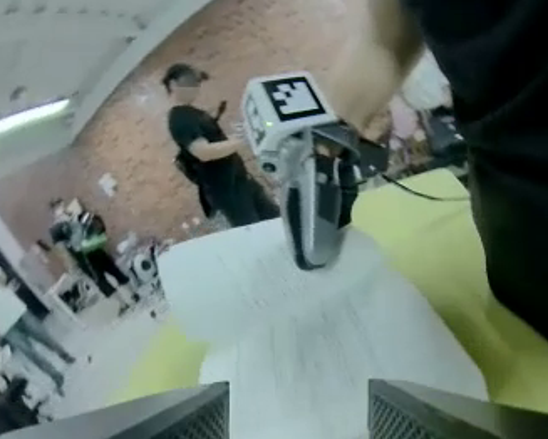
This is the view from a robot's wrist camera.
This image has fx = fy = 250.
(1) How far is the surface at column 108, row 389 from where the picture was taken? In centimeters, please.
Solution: 157.6 cm
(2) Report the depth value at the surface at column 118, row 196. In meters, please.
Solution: 3.697 m
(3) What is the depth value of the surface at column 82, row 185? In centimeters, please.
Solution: 379.8 cm
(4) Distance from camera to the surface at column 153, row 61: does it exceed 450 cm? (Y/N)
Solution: N
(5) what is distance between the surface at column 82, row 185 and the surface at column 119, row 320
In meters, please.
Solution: 2.517 m
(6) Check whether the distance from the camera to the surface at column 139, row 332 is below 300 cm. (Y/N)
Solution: Y
